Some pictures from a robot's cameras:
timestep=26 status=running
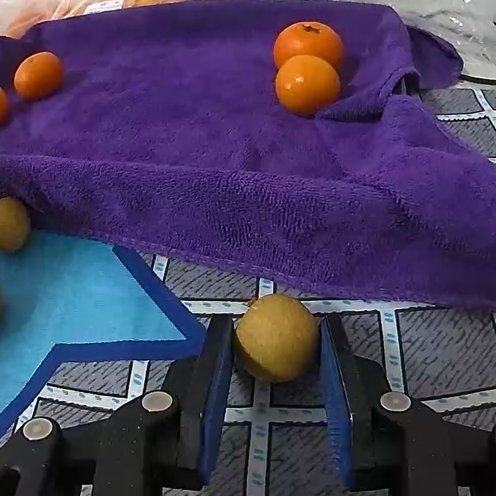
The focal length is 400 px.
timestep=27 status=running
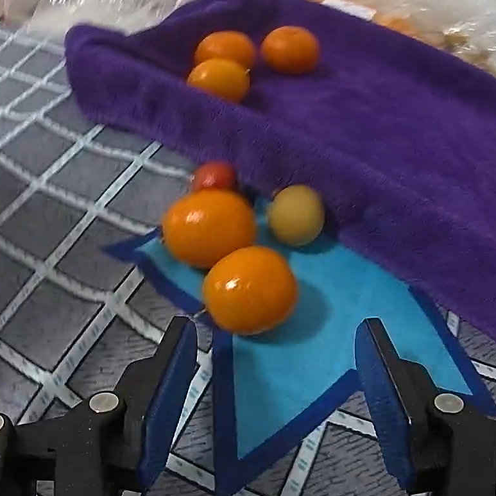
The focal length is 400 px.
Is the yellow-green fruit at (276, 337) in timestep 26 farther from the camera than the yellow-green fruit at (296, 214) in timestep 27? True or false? false
